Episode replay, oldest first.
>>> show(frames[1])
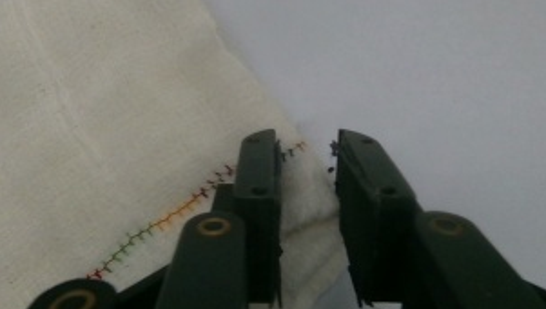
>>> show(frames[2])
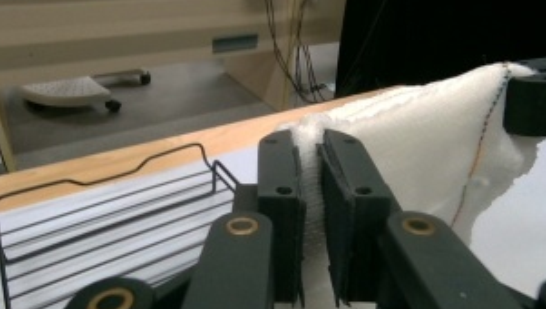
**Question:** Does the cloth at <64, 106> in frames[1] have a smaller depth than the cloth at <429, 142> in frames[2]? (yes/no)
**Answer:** yes

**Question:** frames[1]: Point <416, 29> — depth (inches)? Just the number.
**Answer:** 5.4

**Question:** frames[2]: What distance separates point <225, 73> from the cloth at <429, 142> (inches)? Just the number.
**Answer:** 87.0

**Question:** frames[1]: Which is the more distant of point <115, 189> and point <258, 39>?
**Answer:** point <258, 39>

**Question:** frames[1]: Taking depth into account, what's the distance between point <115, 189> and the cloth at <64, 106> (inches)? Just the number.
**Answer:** 1.2

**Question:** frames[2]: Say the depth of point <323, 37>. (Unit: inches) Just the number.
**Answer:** 71.6

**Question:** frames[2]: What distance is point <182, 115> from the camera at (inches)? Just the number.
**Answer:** 71.7

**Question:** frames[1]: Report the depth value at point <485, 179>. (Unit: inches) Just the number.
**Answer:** 4.8

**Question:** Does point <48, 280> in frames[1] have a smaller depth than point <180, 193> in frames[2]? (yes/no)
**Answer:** yes

